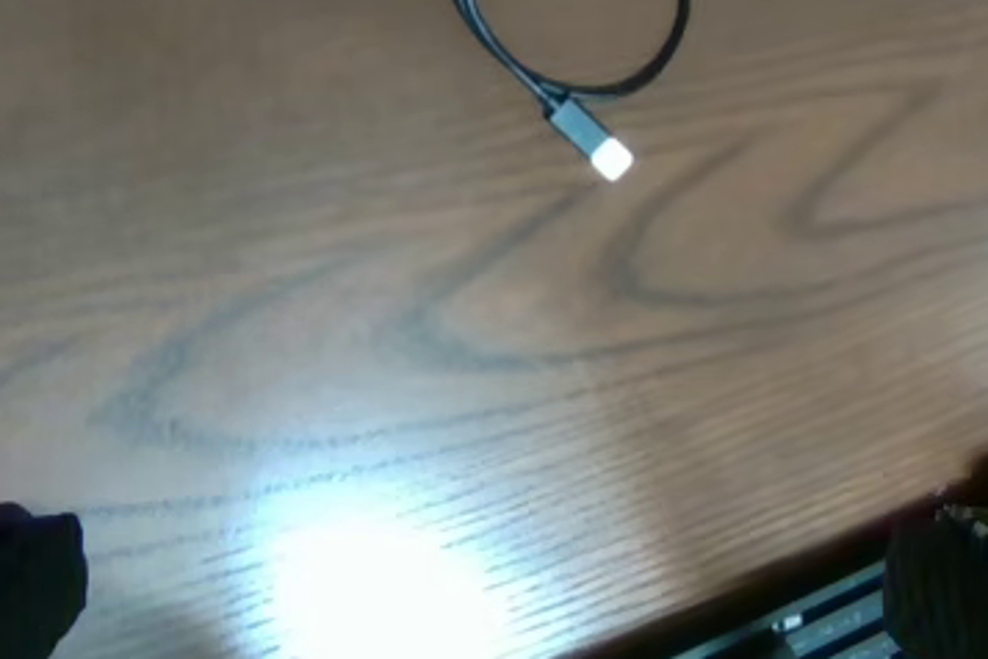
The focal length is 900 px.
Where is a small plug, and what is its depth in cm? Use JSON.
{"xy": [574, 120], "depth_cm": 38.8}
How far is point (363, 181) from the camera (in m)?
0.368
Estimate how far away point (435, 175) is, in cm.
37.6
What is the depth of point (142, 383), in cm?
34.4
